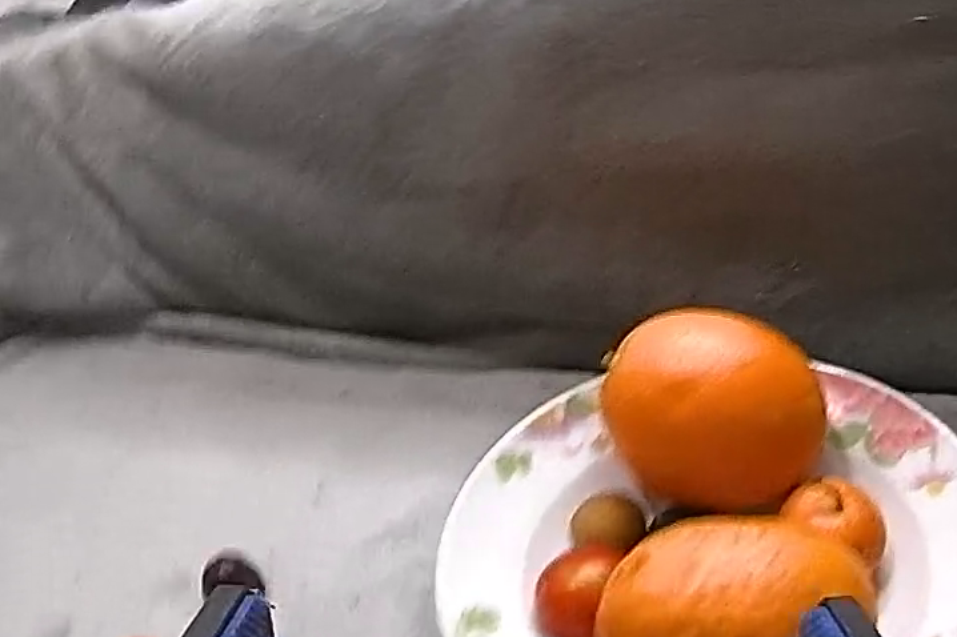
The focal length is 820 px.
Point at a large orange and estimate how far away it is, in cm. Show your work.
Pixel: (709, 396)
Edges: (603, 410), (824, 410)
Apparent size = 824 − 603 = 221 px
Actual size ≈ 7.1 cm
Depth = focal length × actual size / apparent size = 820 × 7.1 / 221 = 26.3 cm
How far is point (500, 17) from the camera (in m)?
0.28
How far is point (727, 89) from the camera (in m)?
0.27
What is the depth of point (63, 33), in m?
0.38
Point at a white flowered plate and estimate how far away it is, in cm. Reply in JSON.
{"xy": [947, 559], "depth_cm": 22.9}
